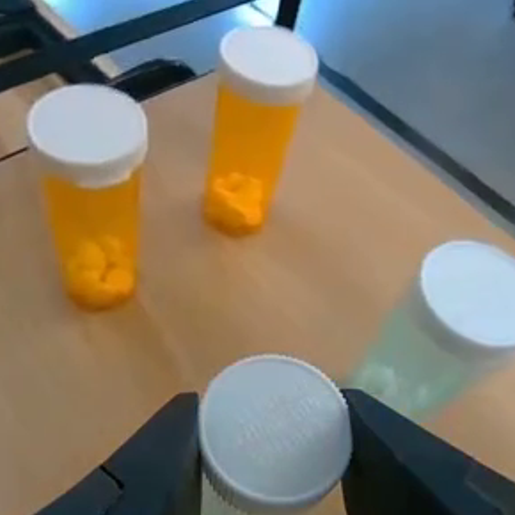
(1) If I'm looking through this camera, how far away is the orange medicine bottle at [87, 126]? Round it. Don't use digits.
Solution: thirteen centimetres
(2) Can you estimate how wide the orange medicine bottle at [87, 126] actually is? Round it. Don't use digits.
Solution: two centimetres
